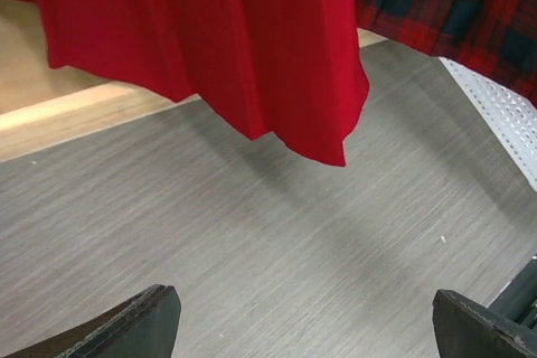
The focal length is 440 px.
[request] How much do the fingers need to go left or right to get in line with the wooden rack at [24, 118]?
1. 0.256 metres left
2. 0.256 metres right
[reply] 1
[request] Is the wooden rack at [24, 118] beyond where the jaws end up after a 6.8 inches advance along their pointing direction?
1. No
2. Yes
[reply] 2
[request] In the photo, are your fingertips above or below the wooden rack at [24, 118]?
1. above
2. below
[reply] 2
